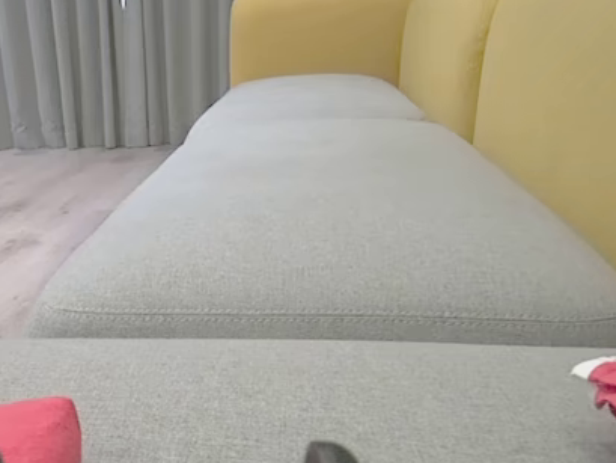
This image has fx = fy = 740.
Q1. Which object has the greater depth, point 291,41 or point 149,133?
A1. point 149,133

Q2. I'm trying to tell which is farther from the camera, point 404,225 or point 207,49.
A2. point 207,49

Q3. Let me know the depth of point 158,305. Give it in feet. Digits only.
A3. 2.1

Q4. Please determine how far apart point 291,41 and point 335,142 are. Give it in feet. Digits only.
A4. 5.4

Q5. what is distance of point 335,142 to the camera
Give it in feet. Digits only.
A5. 4.1

